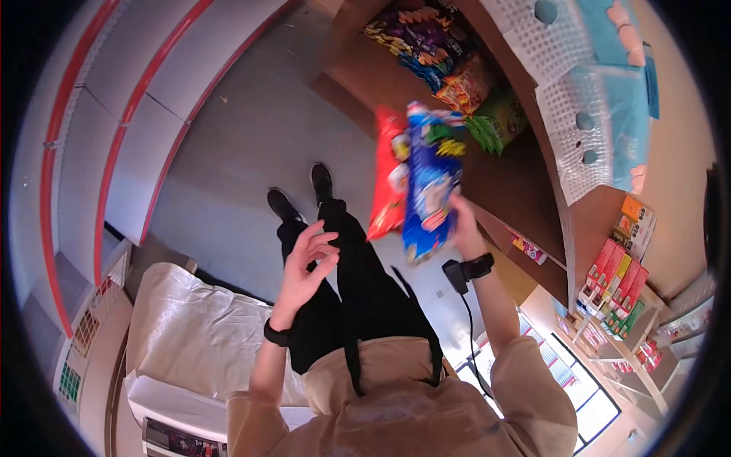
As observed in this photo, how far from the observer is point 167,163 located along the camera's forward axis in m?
0.719

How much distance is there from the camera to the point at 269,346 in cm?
32.8

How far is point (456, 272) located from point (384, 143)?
0.890ft

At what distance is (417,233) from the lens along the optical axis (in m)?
0.312

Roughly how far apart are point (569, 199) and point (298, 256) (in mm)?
379

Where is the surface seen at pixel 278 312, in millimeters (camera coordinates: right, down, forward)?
(-140, 146, 341)

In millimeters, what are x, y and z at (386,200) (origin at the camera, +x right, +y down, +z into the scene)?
(31, -31, 342)

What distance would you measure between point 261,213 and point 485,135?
0.994 meters

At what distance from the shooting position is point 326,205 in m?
1.025

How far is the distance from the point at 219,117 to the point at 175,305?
852mm

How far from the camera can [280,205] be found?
1067mm

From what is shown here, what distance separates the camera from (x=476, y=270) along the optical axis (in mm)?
398

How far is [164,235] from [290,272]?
3.900 feet

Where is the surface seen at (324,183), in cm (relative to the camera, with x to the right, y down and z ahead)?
(-18.8, -17.6, 107.1)

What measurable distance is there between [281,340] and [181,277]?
3.062ft

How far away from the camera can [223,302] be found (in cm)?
99.2

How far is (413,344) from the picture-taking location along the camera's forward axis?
449mm

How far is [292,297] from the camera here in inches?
13.24
